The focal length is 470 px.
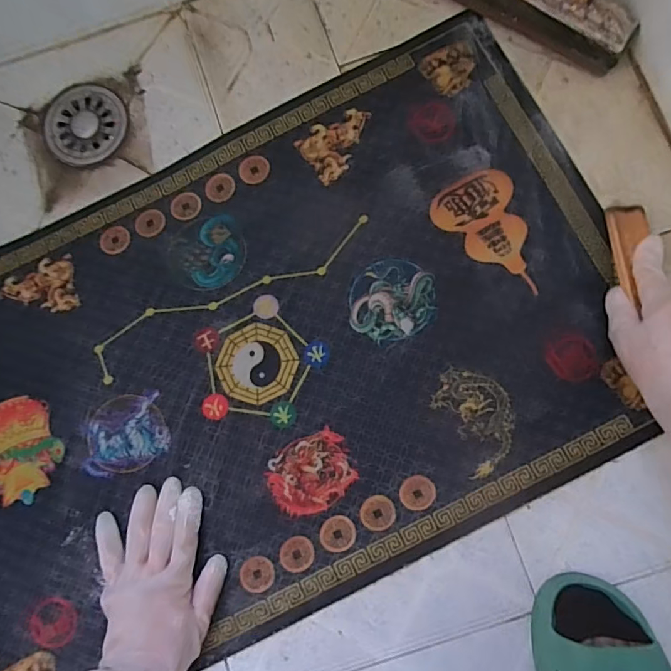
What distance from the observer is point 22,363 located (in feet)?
1.674

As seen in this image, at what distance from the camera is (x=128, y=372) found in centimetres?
50.3

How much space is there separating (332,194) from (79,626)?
0.518m

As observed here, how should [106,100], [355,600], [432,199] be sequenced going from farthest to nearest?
[106,100], [432,199], [355,600]

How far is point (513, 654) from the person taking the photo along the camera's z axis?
0.438 m

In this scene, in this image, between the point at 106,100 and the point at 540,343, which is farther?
the point at 106,100

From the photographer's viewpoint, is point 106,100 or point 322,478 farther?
point 106,100

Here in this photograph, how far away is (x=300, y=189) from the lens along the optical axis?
0.520m

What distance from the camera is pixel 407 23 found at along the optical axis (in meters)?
0.542

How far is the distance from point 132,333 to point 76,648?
0.320 metres

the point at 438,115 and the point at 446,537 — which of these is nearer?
the point at 446,537

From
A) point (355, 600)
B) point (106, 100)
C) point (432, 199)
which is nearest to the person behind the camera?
point (355, 600)

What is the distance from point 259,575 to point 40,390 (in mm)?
307

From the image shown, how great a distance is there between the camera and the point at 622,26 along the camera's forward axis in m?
0.474

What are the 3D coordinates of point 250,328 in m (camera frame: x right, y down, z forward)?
(-0.091, -0.007, 0.499)

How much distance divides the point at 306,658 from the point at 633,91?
0.680 meters

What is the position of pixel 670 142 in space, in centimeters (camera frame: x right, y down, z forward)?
(35.6, -20.5, 49.6)

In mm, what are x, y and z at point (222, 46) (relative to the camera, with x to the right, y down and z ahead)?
(-134, -342, 554)

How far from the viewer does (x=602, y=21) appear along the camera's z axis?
0.475 m

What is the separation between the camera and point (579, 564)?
0.445 metres

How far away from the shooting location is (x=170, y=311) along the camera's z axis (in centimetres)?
51.4

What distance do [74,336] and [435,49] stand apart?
1.683 feet

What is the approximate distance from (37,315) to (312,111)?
38.3cm
